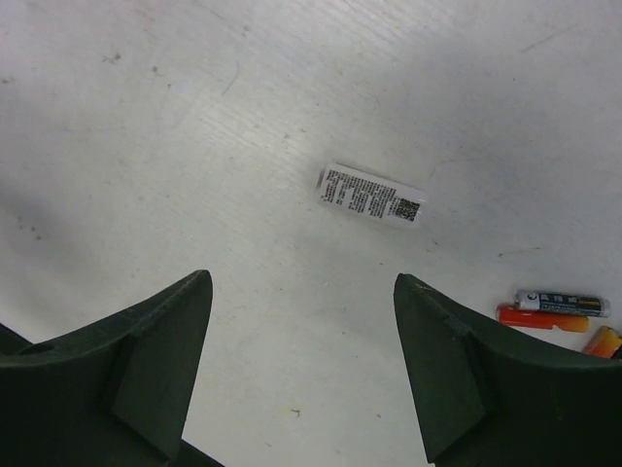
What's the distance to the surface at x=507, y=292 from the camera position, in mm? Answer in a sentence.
Along the camera's viewing axis, the surface at x=507, y=292 is 209mm out.
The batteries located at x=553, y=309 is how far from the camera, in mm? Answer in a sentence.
The depth of the batteries located at x=553, y=309 is 198mm.
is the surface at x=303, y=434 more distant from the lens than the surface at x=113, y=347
yes
